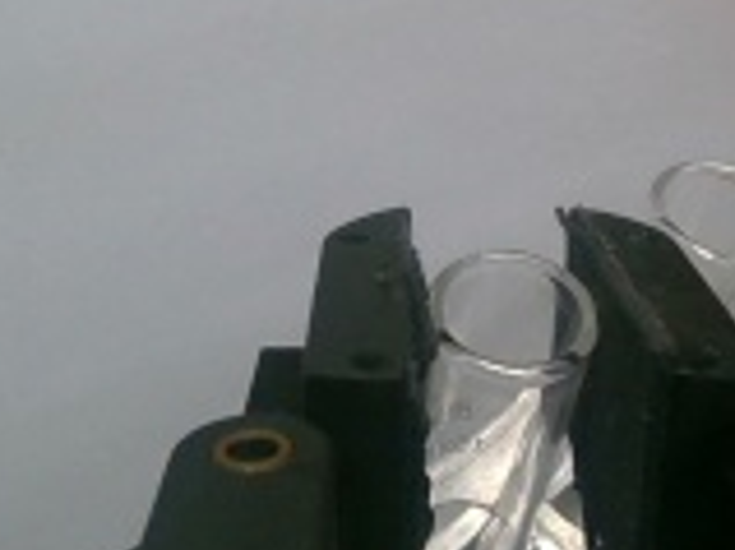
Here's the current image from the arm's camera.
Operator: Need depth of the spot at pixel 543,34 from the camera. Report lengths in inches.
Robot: Looks like 11.8 in.
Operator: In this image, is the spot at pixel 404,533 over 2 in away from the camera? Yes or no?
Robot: yes
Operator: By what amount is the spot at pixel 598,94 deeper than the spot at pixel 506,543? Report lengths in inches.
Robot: The spot at pixel 598,94 is 7.6 in farther back.
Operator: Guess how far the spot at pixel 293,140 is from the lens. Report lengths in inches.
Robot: Roughly 10.4 in.
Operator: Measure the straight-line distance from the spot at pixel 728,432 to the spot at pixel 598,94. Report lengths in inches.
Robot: approx 8.7 in
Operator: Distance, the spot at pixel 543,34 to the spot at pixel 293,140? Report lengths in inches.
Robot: My estimate is 3.5 in.
